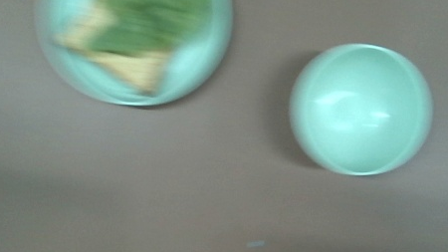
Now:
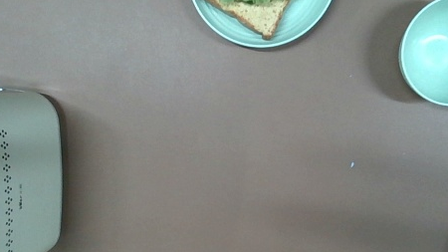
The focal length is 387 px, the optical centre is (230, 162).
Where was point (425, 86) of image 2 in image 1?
[334, 150]
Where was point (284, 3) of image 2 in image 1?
[167, 54]
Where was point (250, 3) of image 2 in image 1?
[125, 54]
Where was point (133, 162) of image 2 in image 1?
out of view
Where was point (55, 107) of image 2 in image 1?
out of view
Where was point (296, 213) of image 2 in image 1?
out of view
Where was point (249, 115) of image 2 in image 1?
[129, 185]
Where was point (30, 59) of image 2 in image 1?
out of view
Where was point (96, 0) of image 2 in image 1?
out of view
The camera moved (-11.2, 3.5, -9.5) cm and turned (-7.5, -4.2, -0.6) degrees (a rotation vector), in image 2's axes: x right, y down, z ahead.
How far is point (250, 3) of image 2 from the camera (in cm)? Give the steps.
Same point in image 1: (125, 54)
Lens distortion: small
With the camera's turn undone = (125, 54) rotated by (7.5, 4.2, 0.6) degrees = (152, -2)
Shift in x = 152 - 250 = -98 px
Pixels from centre = 152 - 230 = -78 px
Depth = (focal length * move right - pixels from centre * move ahead) / shift = (387 * (-11.2) - (-78) * (-9.5)) / (-98) = (-4334.4 - 741) / (-98) = -5075.4 / (-98) = 51.8 cm
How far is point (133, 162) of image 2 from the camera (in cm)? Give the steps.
Same point in image 1: out of view, so can't triangulate
Depth by eye ≈ 58.1 cm
